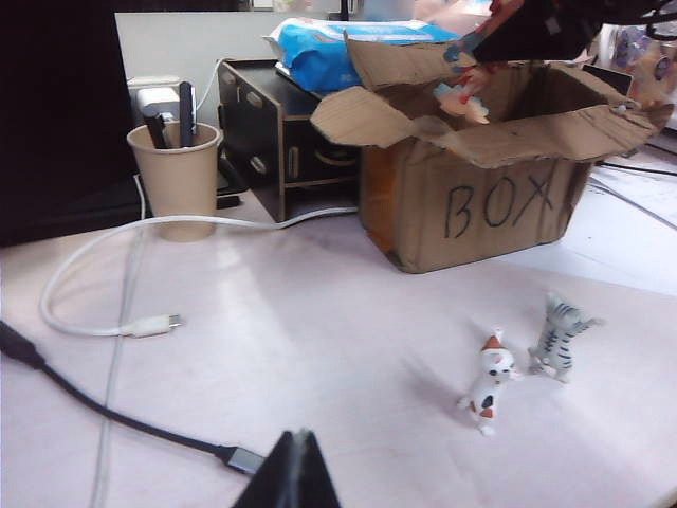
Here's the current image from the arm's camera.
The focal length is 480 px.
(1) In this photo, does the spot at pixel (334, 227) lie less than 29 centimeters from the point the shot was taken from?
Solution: no
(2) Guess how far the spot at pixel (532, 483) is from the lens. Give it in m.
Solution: 0.256 meters
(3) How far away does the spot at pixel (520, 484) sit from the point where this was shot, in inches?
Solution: 10.0 inches
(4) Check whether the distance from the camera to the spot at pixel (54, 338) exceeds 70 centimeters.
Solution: no
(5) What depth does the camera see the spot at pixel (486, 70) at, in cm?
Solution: 38.9 centimeters
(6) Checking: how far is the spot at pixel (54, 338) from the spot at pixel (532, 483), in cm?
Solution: 31.5 centimeters
